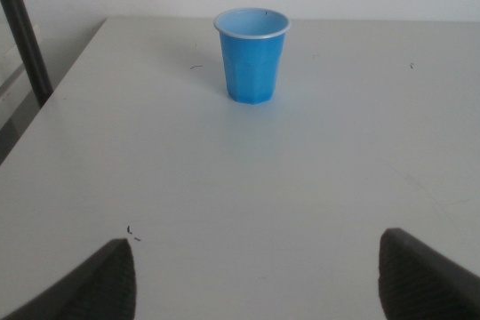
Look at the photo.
<question>Looking down the gripper's axis, how far ahead of the tips is the cup at pixel column 252, row 28? Roughly is fine. Use a full sentence.</question>
<answer>To be level with the cup at pixel column 252, row 28, the gripper must still advance 339 millimetres.</answer>
<question>how much up/down does the arm need to go, in the gripper's own frame, to face the cup at pixel column 252, row 28 straight on
Roughly is fine. Use a full sentence.</question>
<answer>From the hand camera's perspective, the cup at pixel column 252, row 28 is offset from the gripper centerline by 51 millimetres up.</answer>
